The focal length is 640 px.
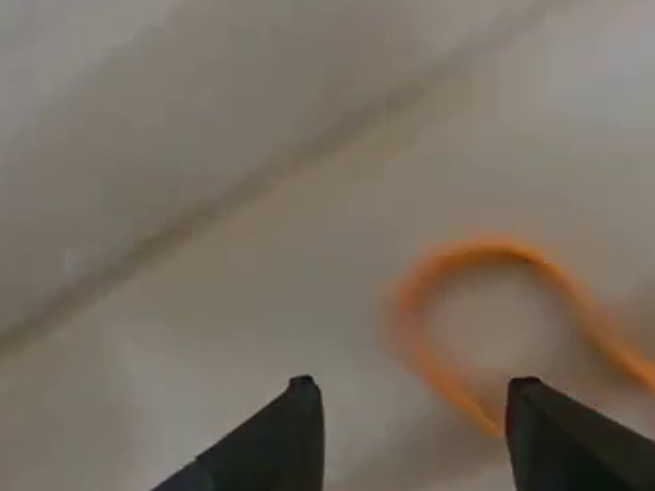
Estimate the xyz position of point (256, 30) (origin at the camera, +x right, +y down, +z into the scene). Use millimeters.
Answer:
(-12, -37, 115)

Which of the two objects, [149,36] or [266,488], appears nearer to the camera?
[266,488]

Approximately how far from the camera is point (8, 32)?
0.118m

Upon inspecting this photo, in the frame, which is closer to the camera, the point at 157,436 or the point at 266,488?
the point at 266,488

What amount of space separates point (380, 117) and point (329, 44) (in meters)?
0.015

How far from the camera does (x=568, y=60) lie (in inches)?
4.44

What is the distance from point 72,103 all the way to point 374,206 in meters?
0.058

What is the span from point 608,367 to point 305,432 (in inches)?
2.80

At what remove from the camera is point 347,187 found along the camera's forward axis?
120 mm

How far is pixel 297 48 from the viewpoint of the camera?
11.5 centimetres

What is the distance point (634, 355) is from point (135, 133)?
0.343 feet

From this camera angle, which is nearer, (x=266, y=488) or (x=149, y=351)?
(x=266, y=488)

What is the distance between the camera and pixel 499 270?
121 mm

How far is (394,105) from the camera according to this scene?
0.116m

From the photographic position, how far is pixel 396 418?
0.129 m

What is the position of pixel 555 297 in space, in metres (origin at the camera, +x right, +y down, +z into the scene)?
(0.044, 0.010, 0.122)

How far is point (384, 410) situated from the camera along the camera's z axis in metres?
0.129

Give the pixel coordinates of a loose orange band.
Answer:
[525,327]
